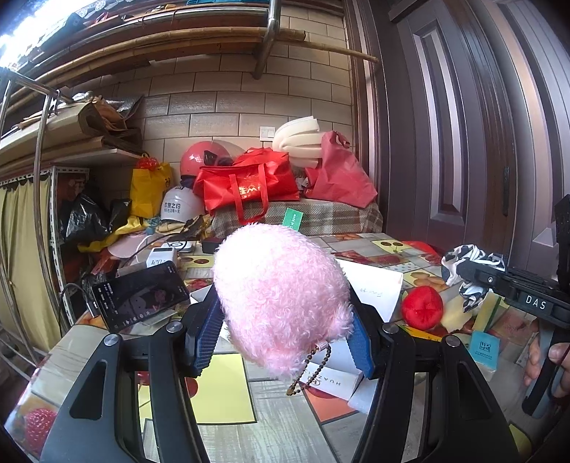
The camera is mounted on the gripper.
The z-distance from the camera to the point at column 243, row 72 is 1.047 meters.
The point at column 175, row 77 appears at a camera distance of 0.960 meters.
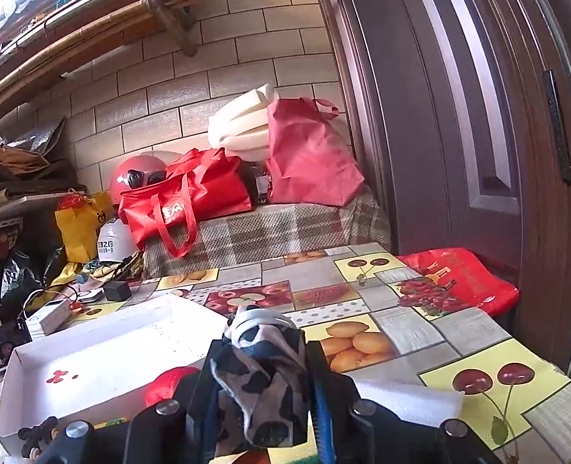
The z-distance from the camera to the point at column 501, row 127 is 0.527 meters.
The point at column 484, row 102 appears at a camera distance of 0.563 meters.
